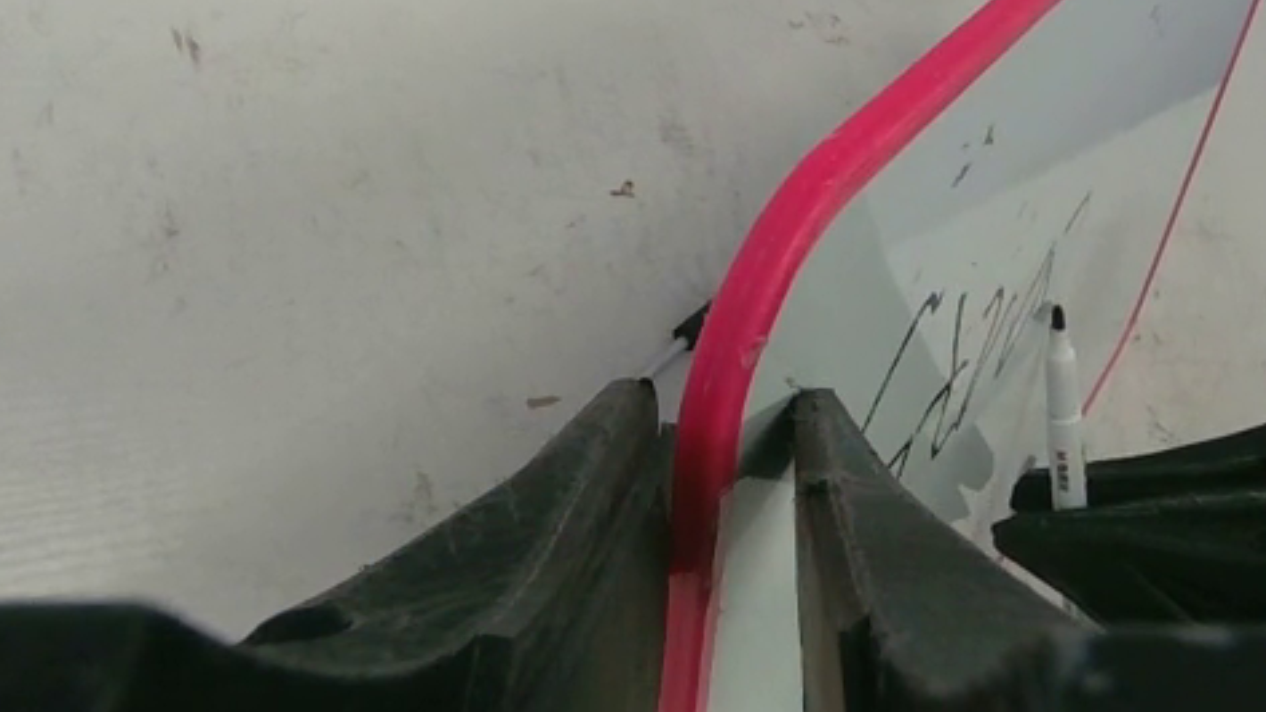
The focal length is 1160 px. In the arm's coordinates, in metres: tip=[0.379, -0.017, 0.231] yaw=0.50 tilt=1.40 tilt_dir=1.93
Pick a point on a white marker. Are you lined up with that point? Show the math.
White marker: at (1066, 408)
Spot straight below the gripper: (724, 408)
Error right in the picture ≈ 0.177 m
Error up in the picture ≈ 0.064 m
Picture right, in the arm's axes = (cos(yaw), sin(yaw)) = (cos(0.50), sin(0.50)) = (0.878, 0.479)
Picture up, in the arm's axes = (-sin(yaw), cos(yaw)) = (-0.479, 0.878)
Move = error right × picture right + error up × picture up = 0.177 × (0.878, 0.479) + 0.064 × (-0.479, 0.878) = (0.125, 0.141) m
Goal = tip + move = (0.379, -0.017) + (0.125, 0.141) = (0.504, 0.124) m
Distance to move = √(0.125² + 0.141²) = 0.188 m
Lined up (within 0.02 m)? 0.188 ≥ 0.02, so no
